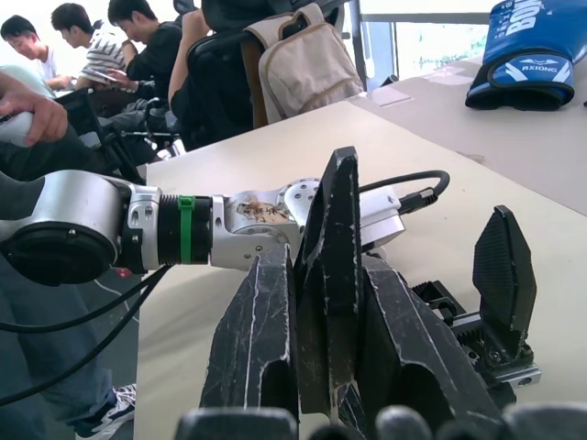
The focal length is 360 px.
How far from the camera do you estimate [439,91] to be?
25.11 inches

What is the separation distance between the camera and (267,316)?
2.48 inches

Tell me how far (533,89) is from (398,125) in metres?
0.179

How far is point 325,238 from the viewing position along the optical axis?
0.070m

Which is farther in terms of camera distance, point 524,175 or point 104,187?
point 524,175

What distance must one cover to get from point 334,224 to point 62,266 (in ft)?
0.797

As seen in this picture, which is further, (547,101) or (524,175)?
(547,101)

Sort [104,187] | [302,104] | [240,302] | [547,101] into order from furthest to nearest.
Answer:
[302,104], [547,101], [104,187], [240,302]

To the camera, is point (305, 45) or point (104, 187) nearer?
point (104, 187)

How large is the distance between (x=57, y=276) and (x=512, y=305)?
27.5 centimetres

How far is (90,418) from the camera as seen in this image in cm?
92.9

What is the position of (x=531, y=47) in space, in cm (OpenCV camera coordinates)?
(34.7, -24.9, 52.3)

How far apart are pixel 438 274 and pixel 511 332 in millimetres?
145

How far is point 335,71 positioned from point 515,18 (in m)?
0.397

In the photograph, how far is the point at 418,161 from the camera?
448 millimetres

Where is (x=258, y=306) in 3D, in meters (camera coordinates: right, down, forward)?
(-0.007, 0.016, 0.065)

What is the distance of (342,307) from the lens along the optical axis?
7.0cm

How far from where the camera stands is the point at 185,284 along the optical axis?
35.3 cm

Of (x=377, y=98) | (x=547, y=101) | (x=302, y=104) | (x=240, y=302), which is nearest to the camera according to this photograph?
(x=240, y=302)

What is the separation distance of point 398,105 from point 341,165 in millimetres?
608

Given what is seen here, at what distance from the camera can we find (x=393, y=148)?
1.624ft

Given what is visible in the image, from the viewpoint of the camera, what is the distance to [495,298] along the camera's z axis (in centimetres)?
14.8

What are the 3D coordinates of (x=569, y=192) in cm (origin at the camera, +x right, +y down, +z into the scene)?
(26.0, -2.3, 33.8)
